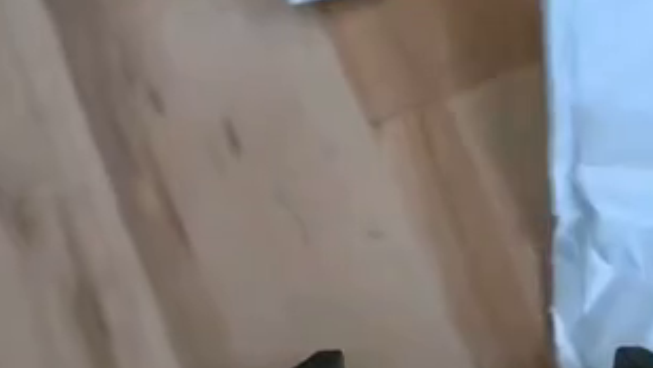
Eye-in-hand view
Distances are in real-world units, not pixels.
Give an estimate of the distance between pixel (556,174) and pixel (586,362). 3.2 centimetres
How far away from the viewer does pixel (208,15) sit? 13.0 centimetres
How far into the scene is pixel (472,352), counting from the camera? 11.0 centimetres
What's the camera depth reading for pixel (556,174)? 11.5 centimetres
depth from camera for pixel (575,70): 11.9 centimetres
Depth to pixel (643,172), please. 11.4 centimetres
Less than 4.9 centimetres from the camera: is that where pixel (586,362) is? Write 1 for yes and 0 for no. 0
